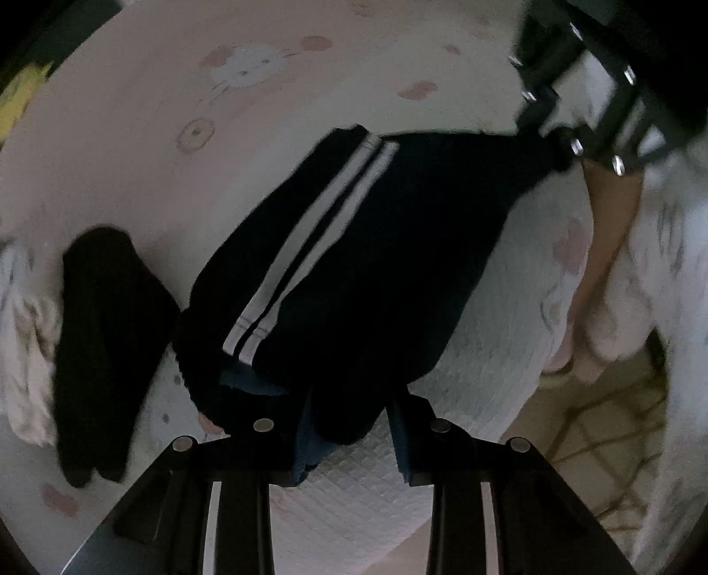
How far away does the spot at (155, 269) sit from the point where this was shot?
251 millimeters
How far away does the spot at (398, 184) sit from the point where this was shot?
165 millimeters
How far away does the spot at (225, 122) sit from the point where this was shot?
304 millimeters
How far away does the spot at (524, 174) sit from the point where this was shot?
167 millimeters
